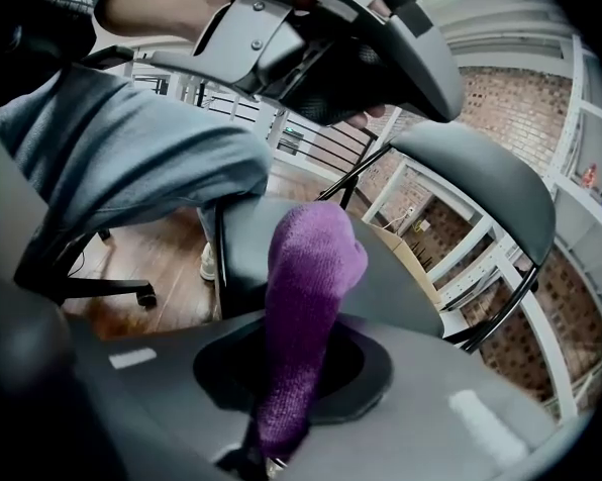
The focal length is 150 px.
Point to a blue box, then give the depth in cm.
I don't see the blue box anywhere in the frame.
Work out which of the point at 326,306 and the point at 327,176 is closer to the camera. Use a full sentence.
From the camera's viewpoint, the closer of the point at 326,306 and the point at 327,176 is the point at 326,306.
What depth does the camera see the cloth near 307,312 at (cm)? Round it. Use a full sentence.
The distance between the lens and the cloth near 307,312 is 7 cm.
